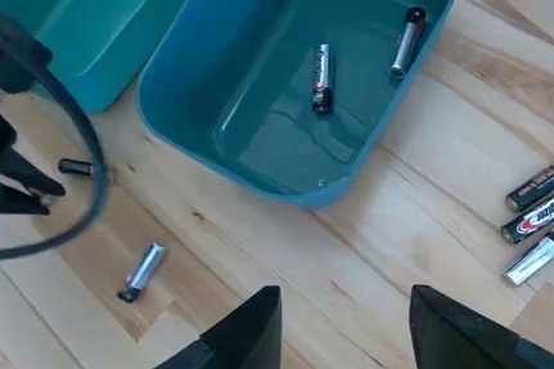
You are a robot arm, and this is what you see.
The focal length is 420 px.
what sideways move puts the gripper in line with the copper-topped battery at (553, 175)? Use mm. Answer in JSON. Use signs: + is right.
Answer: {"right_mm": 147}
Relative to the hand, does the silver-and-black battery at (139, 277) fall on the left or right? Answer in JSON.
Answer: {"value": "left"}
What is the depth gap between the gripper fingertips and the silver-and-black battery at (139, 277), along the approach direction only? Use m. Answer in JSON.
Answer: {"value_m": 0.190}
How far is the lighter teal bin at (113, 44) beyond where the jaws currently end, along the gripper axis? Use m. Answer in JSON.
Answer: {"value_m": 0.250}
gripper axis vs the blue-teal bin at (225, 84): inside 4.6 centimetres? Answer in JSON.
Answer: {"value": false}
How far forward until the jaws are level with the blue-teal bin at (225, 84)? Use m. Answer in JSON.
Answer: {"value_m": 0.245}
